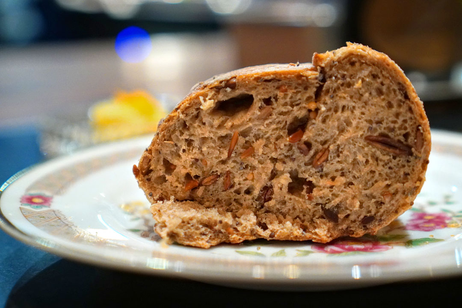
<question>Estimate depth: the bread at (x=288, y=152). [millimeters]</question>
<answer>223 mm</answer>
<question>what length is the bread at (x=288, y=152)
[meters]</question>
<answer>0.090 m</answer>
